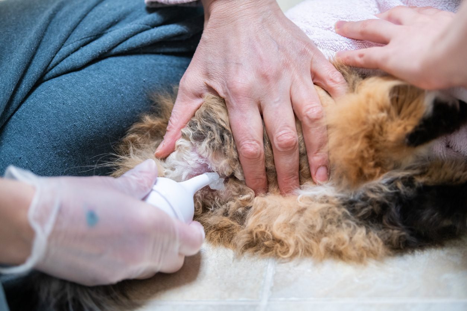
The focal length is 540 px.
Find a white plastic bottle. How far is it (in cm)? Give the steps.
Pixel: (180, 194)
Endpoints: (145, 201), (222, 180)
Size in the image = √((222 - 145)² + (201 - 180)²) = 80 px
Real size ≈ 6.2 cm
Depth = focal length × real size / size in the image = 540 × 6.2 / 80 = 41.9 cm
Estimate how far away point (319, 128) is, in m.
0.433
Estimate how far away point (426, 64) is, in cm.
37.4
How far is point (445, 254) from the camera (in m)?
0.405
